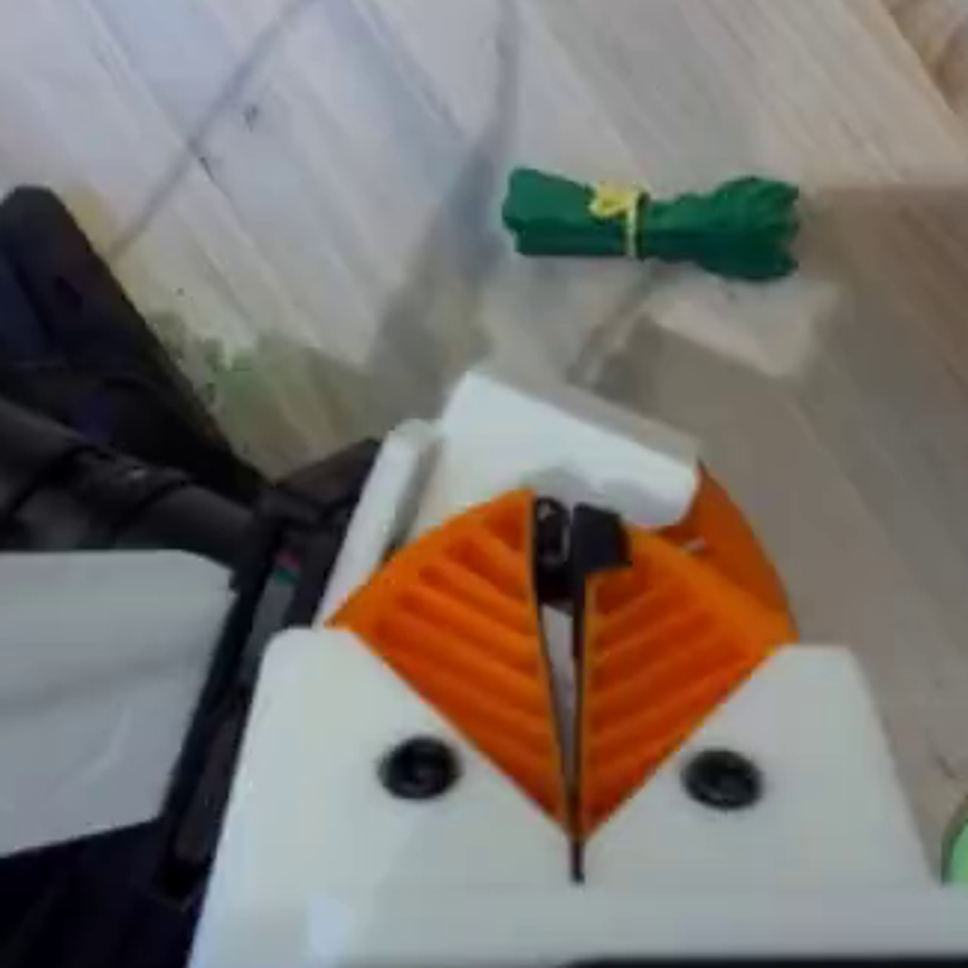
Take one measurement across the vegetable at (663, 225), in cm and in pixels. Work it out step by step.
True size ≈ 9.7 cm
Opposite edges: (502, 219), (796, 230)
Size in pixels = √((796 − 502)² + (230 − 219)²) = 294 px
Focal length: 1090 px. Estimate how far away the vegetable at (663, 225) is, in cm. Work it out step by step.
Depth = focal length × true size ÷ size in pixels = 1090 × 9.7 ÷ 294 = 36.0 cm
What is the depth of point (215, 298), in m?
0.43
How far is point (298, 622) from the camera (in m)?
0.22
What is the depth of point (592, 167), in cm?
38.1
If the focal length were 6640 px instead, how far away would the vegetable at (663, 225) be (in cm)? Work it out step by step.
Depth = focal length × true size ÷ size in pixels = 6640 × 9.7 ÷ 294 = 219.1 cm
